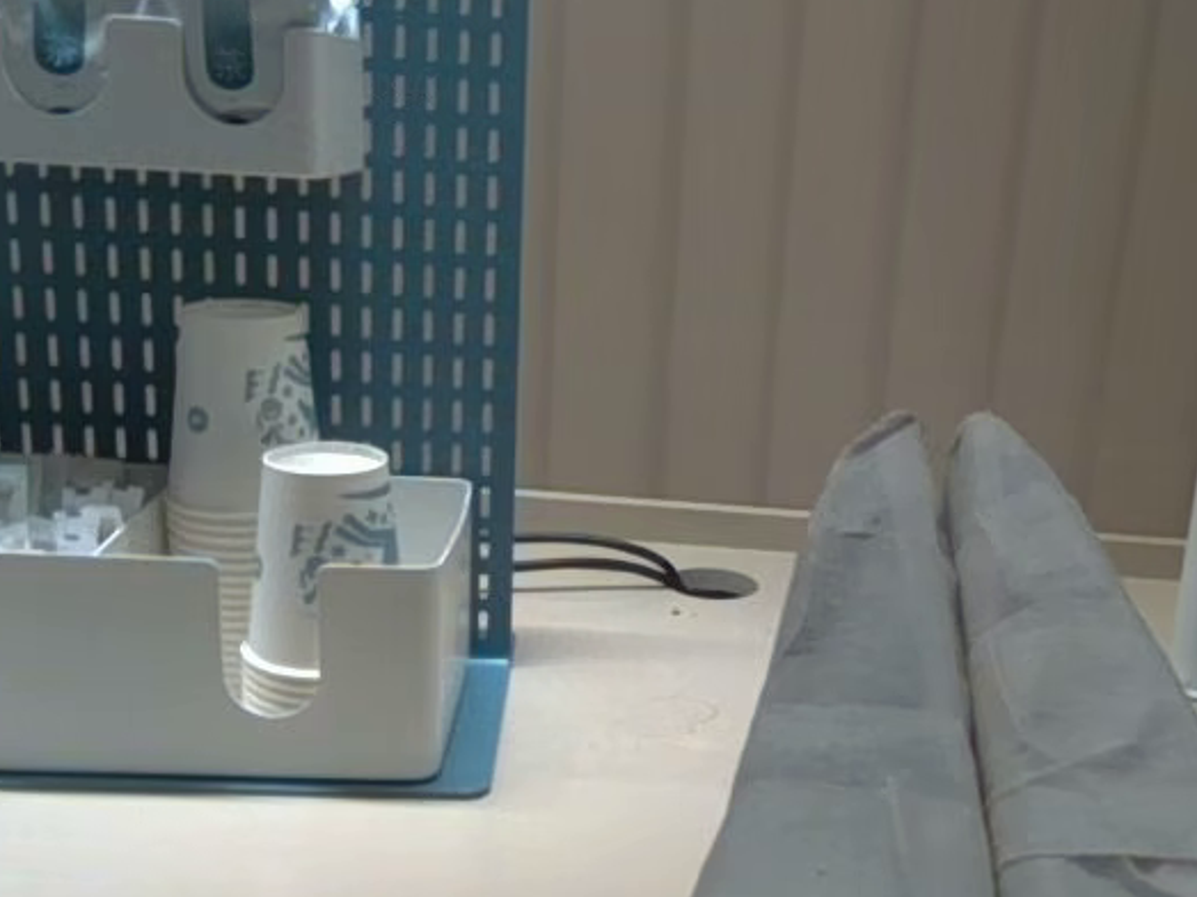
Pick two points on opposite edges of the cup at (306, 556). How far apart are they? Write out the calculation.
Real size ~ 5.1 cm
Opposite edges: (259, 552), (387, 563)
Size in the image = sqrt((387 - 259)**2 + (563 - 552)**2) = 128 px
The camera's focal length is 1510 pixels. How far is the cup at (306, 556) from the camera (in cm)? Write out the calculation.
Depth = focal length * real size / size in the image = 1510 * 5.1 / 128 = 60.2 cm
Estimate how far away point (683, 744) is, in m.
0.73
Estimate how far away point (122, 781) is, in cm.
63.9
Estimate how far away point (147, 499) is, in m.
0.69
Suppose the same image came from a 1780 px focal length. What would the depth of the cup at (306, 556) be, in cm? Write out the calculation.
Depth = focal length * real size / size in the image = 1780 * 5.1 / 128 = 70.9 cm
